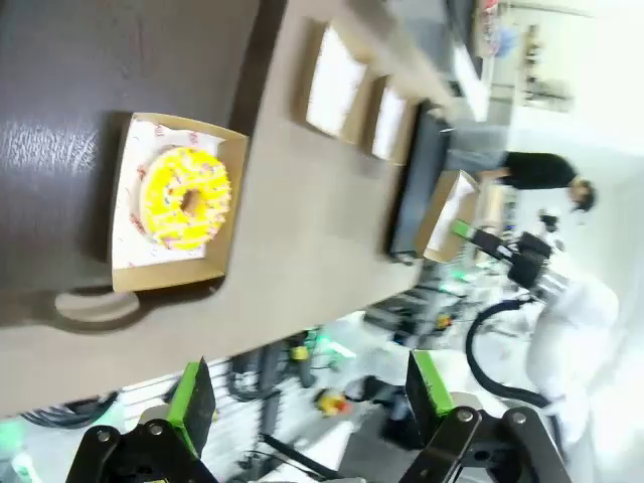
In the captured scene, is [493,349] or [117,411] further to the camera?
[493,349]

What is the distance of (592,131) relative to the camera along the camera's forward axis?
2.69m

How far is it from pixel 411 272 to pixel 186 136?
0.83 metres

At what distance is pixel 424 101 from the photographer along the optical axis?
760 millimetres

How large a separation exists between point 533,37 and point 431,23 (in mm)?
1591

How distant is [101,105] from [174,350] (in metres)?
0.27

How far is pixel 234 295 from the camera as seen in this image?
17.31 inches

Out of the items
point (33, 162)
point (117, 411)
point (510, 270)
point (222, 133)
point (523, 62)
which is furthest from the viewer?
point (523, 62)

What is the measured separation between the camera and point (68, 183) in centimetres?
23.5

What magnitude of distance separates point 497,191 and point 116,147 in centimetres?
227.1

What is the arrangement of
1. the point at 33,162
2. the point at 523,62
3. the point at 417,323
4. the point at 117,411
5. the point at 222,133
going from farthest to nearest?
the point at 523,62 → the point at 417,323 → the point at 117,411 → the point at 222,133 → the point at 33,162

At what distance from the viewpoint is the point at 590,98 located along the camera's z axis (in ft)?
9.43

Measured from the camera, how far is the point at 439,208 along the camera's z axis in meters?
0.52

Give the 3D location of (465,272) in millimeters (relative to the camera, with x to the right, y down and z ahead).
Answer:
(1044, 190, 2510)

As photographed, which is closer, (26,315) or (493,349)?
(26,315)

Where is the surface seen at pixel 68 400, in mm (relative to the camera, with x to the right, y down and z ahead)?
(-241, 148, 266)

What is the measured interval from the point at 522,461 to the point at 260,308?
43.6 cm

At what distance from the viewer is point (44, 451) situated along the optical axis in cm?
31.2

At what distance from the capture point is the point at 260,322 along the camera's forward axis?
498 millimetres

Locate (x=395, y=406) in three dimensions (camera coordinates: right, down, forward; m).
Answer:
(0.603, 1.298, 2.728)

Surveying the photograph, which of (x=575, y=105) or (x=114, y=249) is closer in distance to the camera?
(x=114, y=249)

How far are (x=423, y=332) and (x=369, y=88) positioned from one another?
2.04 m

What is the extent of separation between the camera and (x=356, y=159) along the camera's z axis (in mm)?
604
